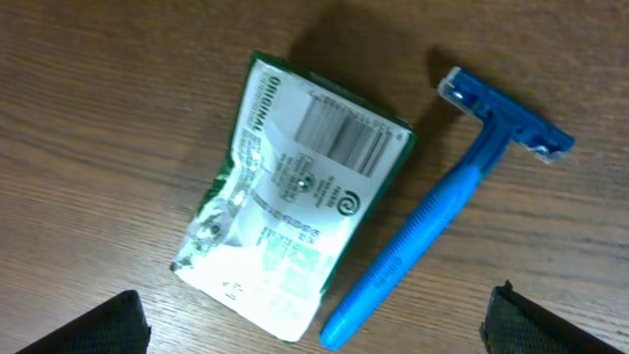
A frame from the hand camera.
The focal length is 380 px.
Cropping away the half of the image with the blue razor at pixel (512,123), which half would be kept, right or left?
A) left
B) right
A)
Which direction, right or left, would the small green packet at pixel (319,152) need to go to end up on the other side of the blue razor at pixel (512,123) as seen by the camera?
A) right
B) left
A)
